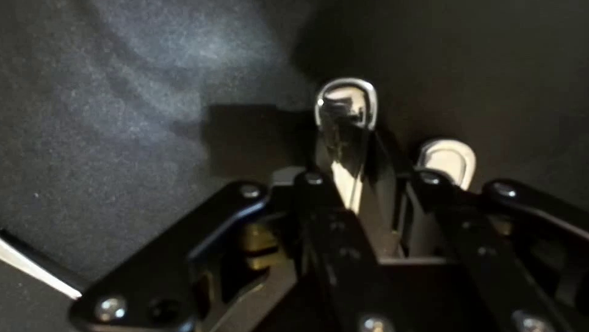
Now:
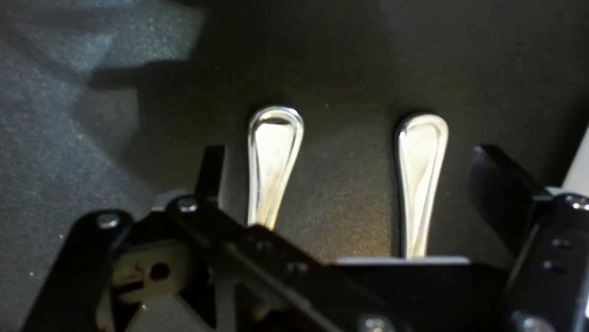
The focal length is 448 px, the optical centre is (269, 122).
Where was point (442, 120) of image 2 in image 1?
[469, 150]
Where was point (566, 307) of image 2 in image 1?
on the gripper
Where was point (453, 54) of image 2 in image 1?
[493, 77]
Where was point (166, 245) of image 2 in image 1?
on the gripper
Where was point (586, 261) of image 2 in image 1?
on the gripper
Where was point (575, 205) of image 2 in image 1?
on the gripper
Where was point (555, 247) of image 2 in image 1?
on the gripper
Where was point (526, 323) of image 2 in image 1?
on the gripper
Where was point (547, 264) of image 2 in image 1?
on the gripper
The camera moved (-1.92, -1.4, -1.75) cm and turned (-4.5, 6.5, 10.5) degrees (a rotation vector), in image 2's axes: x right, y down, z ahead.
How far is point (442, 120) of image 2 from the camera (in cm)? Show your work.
In image 1: (469, 150)
Lens distortion: small
Corrected for the turn = (469, 150) rotated by (4.5, -6.5, -10.5) degrees = (410, 84)
Disparity in y = 84 - 120 = -36 px
Pixels from centre = 84 - 122 = -38 px
Depth = (focal length × move down - pixels from centre × move ahead) / disparity = (448 × (-1.4) - (-38) × (-1.75)) / (-36) = (-627.2 - 66.5) / (-36) = -693.7 / (-36) = 19.3 cm
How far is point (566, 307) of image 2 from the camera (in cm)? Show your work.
In image 1: it moves with the camera, so can't triangulate
Depth ≈ 7.3 cm
